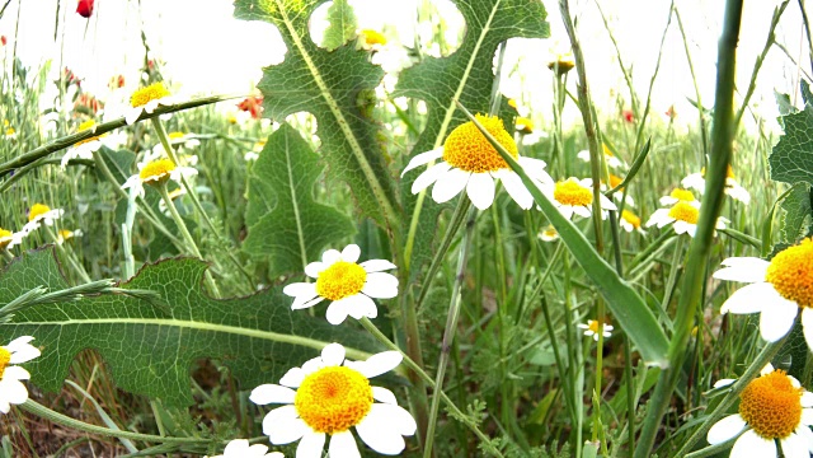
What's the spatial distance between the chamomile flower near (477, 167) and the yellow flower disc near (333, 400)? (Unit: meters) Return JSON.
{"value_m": 0.05}
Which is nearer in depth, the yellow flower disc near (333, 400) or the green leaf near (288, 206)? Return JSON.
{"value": "yellow flower disc"}
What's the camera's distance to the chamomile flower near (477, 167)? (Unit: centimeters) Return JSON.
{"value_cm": 19}
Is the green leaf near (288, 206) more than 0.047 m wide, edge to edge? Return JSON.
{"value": false}
